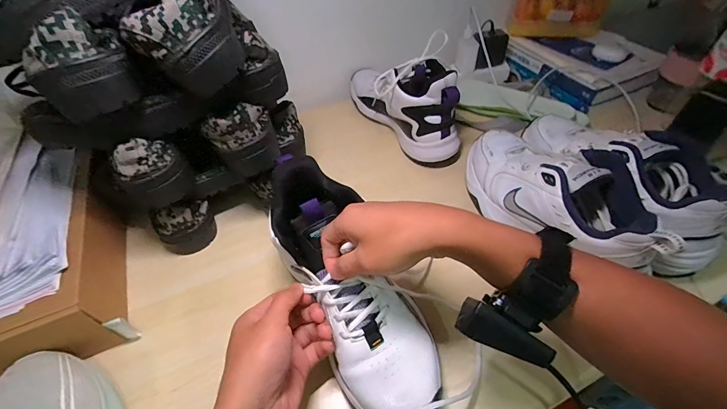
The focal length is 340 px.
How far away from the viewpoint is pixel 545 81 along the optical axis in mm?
664

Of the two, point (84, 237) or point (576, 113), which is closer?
point (84, 237)

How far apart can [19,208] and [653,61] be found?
100.0 centimetres

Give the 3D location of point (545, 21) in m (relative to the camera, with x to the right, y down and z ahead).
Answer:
(0.374, -0.376, 0.703)

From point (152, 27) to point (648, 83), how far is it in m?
0.771

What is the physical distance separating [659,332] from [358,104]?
1.843ft

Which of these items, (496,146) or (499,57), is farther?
(499,57)

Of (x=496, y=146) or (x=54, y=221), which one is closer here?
(x=54, y=221)

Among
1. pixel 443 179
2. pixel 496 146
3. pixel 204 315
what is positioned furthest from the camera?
pixel 443 179

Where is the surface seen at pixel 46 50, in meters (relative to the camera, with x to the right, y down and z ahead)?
(-0.253, -0.123, 0.273)

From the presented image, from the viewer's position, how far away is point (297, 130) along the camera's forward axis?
1.553 feet

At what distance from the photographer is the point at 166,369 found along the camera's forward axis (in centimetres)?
37.3

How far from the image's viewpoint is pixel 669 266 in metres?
0.385

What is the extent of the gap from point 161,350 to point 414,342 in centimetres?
28.5

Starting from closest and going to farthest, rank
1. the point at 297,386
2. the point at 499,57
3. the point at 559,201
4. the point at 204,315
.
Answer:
1. the point at 297,386
2. the point at 559,201
3. the point at 204,315
4. the point at 499,57

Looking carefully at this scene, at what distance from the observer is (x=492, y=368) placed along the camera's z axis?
1.143 ft

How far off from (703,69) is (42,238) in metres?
0.916

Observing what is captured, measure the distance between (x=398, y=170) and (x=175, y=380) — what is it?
15.92 inches

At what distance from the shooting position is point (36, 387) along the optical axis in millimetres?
308

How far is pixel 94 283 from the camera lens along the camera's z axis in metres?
0.370

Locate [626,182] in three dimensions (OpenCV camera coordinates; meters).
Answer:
(0.292, -0.025, 0.379)

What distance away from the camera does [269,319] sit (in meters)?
0.285

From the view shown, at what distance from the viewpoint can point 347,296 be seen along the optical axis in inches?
13.05
